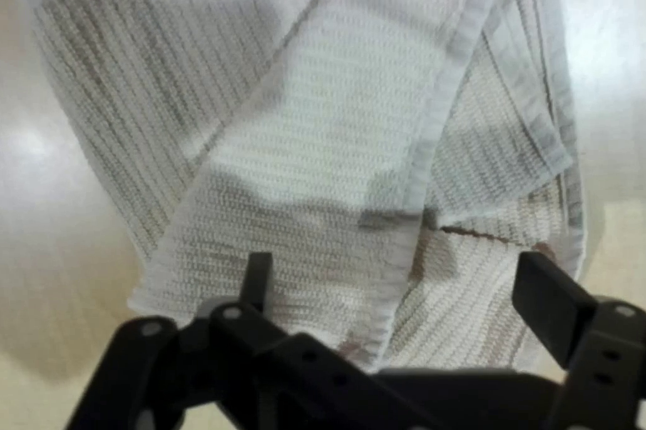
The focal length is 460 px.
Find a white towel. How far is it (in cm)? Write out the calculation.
Pixel: (326, 175)
Endpoints: (102, 185), (580, 185)
Size in pixels = 580 - 102 = 478 px
Physical size ~ 23.6 cm
Distance = focal length * physical size / size in pixels = 460 * 23.6 / 478 = 22.7 cm
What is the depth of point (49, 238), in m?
0.25
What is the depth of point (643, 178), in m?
0.23
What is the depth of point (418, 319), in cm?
24.7
